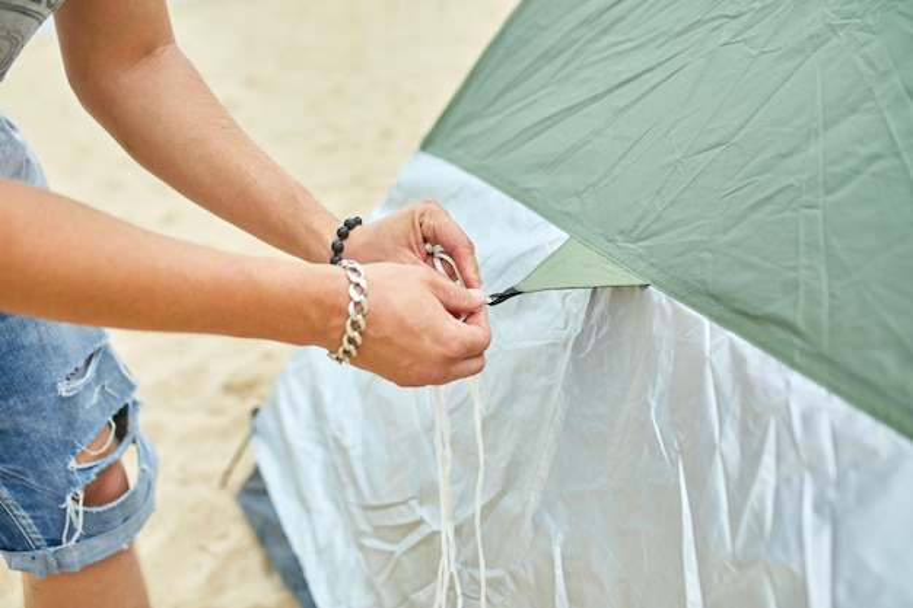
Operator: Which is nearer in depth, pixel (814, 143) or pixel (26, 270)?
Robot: pixel (26, 270)
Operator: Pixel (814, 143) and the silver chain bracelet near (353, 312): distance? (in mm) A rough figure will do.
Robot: about 347mm
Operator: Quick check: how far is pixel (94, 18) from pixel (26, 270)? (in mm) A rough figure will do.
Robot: about 297mm
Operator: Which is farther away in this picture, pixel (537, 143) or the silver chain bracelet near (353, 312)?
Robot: pixel (537, 143)
